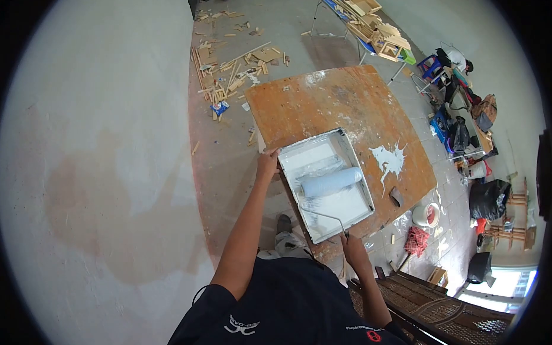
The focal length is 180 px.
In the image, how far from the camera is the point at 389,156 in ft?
2.350

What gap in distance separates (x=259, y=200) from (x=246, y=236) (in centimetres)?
11.0

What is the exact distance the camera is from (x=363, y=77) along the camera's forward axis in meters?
0.811

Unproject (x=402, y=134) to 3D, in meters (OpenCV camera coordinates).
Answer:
(0.639, -0.194, 0.742)

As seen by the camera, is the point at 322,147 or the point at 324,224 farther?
the point at 322,147

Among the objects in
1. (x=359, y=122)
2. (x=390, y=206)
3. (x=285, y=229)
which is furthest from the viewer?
(x=285, y=229)

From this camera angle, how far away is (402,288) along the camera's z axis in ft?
2.982

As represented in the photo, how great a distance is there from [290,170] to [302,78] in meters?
0.471

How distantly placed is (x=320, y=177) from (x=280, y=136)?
22.5 cm

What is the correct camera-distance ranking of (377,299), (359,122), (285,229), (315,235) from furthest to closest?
(285,229), (359,122), (315,235), (377,299)

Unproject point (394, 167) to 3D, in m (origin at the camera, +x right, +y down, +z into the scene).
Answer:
(0.542, -0.023, 0.705)

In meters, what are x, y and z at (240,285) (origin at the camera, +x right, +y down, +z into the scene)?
(-0.064, 0.208, 0.282)

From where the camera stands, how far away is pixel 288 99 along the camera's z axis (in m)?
0.751

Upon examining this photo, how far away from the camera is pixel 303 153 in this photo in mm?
690

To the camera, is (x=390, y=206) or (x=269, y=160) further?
(x=390, y=206)

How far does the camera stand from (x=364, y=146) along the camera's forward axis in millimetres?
717

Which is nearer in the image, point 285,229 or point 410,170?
point 410,170

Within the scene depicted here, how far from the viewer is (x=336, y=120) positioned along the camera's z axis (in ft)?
2.422

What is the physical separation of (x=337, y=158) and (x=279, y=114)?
29.5 cm

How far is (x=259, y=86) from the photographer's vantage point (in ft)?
2.481

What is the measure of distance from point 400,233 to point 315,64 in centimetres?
198.4

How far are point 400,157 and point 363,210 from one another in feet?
1.171

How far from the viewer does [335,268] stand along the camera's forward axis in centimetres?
128.6
